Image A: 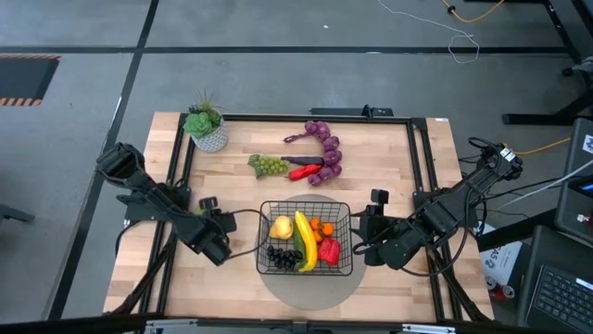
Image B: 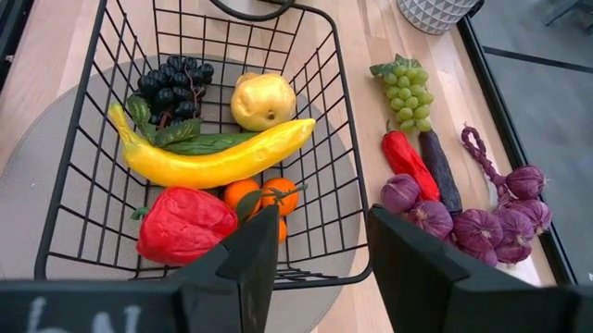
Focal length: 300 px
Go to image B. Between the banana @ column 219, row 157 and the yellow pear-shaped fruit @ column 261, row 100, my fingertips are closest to the banana.
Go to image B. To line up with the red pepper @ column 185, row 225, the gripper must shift left.
